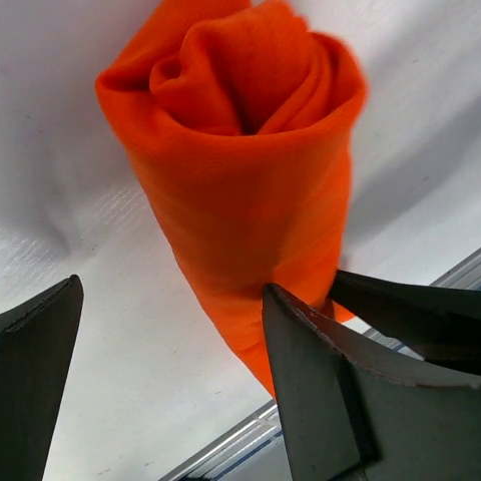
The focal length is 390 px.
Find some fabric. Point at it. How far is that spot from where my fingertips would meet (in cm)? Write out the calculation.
Where the fingertips would meet: pixel (171, 289), depth ~ 14.9 cm
Fabric: pixel (231, 104), depth ~ 10.1 cm
Forward = object depth - fingertip depth = 10.1 - 14.9 = -4.8 cm
Right of the fingertips ~ 1.7 cm
Down from the fingertips ~ -5.3 cm
Straight-line distance = sqrt(forward**2 + right**2 + down**2) = sqrt((-4.8)**2 + 1.7**2 + (-5.3)**2) = 7.3 cm
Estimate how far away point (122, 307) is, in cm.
19.4
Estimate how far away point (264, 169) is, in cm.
9.7
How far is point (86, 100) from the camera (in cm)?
12.4
